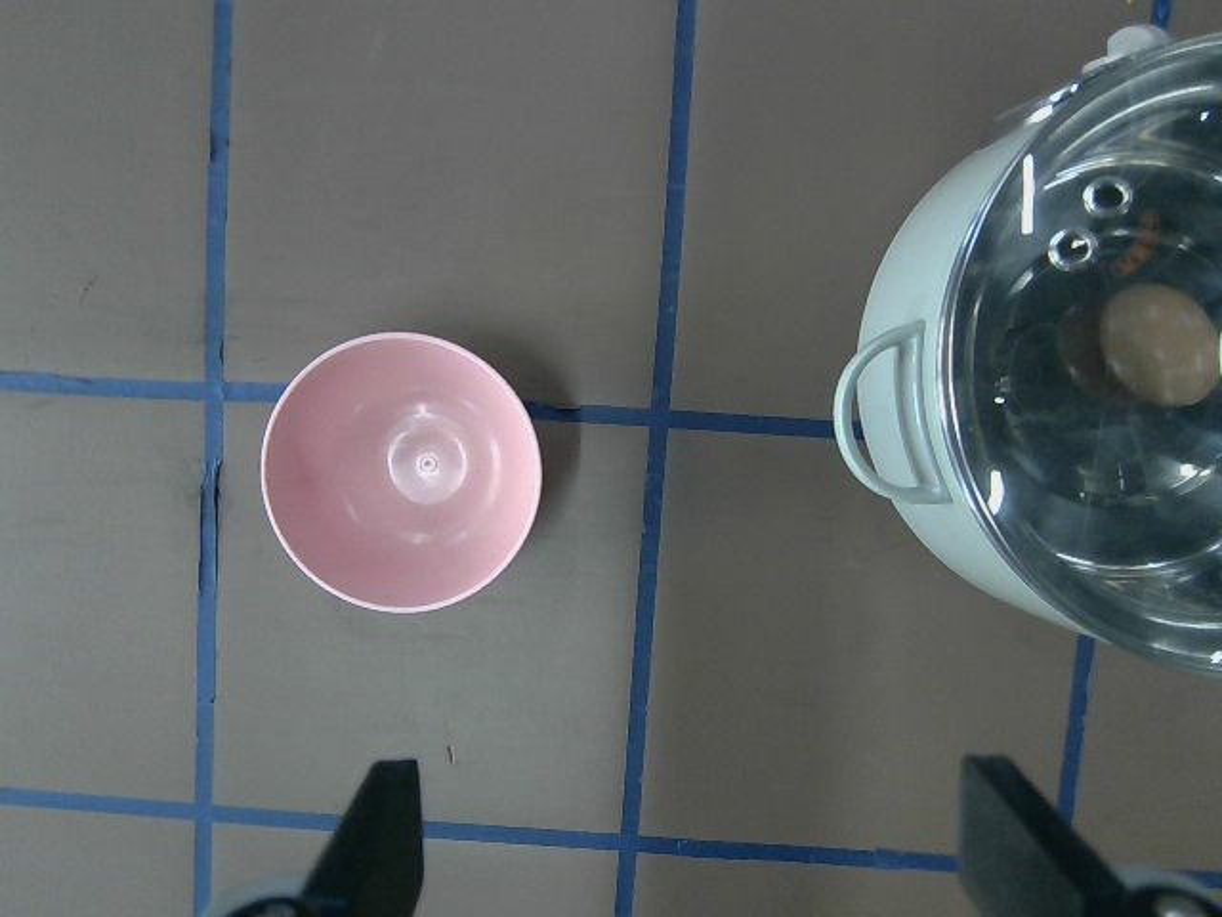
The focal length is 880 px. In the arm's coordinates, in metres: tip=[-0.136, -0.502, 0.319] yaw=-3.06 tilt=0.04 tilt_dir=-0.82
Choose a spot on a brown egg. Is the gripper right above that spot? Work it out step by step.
Brown egg: at (1156, 335)
Spot straight below the gripper: (653, 523)
Gap right in the picture ~ 0.234 m
Gap up in the picture ~ 0.094 m
Picture right, in the arm's axes = (cos(yaw), sin(yaw)) = (cos(-3.06), sin(-3.06)) = (-0.997, -0.082)
Picture up, in the arm's axes = (-sin(yaw), cos(yaw)) = (0.082, -0.997)
Move = gap right * picture right + gap up * picture up = 0.234 * (-0.997, -0.082) + 0.094 * (0.082, -0.997) = (-0.226, -0.113) m
Target = tip + move = (-0.136, -0.502) + (-0.226, -0.113) = (-0.362, -0.615) m
Length of the move = sqrt((-0.226)**2 + (-0.113)**2) = 0.253 m
Lined up (within 0.02 m)? 0.253 >= 0.02, so no
